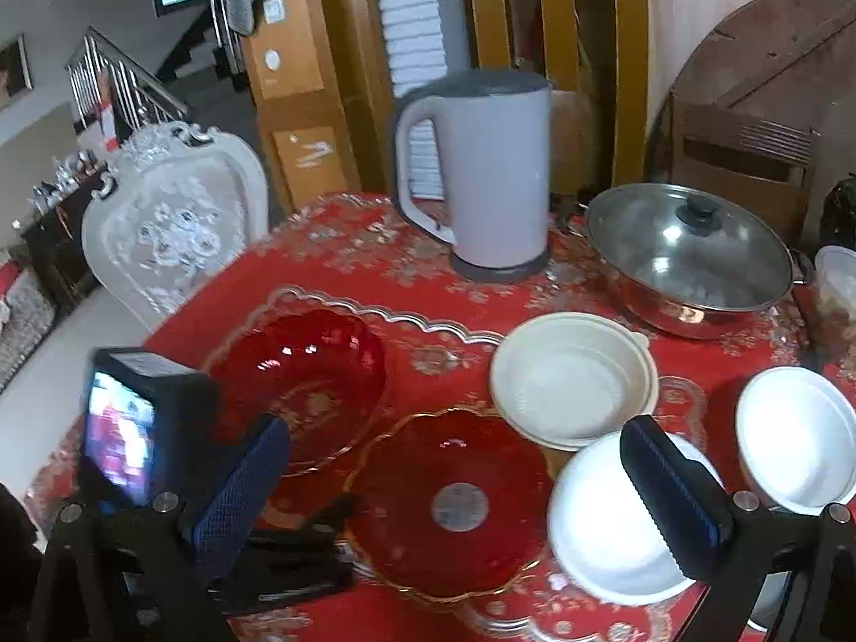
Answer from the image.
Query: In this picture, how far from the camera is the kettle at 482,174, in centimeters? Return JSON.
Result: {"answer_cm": 42}
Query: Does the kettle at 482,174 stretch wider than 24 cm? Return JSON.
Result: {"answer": false}
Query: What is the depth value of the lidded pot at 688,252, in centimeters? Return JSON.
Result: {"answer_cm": 46}
